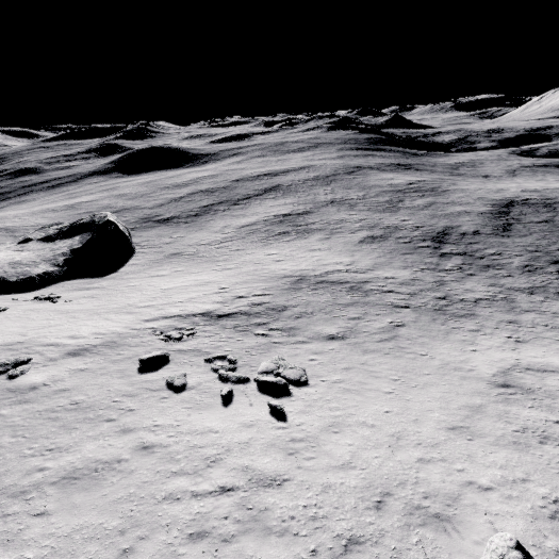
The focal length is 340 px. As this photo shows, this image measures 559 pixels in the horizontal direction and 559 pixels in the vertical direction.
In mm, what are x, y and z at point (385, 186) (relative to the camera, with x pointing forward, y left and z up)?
(62322, -19851, 17256)

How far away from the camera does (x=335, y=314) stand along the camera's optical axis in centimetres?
2164

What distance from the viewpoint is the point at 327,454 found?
10.3 m

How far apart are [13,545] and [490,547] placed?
9.31 m

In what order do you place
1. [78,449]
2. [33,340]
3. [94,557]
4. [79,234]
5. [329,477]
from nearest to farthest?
[94,557] → [329,477] → [78,449] → [33,340] → [79,234]

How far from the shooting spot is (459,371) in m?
15.8

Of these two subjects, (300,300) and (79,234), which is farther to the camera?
(79,234)

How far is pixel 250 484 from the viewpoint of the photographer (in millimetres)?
9098

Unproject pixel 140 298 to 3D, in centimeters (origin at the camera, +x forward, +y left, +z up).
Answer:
(2573, 1035, -140)

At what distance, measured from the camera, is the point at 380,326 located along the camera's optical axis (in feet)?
66.0

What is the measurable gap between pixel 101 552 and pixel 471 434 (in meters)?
11.0

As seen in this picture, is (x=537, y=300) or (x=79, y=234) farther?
(x=79, y=234)

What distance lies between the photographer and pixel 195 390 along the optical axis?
13.6 m

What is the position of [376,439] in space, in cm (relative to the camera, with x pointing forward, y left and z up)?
(1108, -314, -515)

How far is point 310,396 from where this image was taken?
1345cm

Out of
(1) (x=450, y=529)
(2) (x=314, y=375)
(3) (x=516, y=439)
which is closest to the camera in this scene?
(1) (x=450, y=529)

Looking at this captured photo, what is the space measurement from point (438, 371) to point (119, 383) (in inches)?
547

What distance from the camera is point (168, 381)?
1391 cm

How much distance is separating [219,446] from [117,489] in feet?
9.20

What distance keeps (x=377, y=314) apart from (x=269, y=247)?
20.8 metres

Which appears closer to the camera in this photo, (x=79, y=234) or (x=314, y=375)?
(x=314, y=375)

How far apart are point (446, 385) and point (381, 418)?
429cm

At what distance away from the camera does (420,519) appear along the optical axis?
8292mm
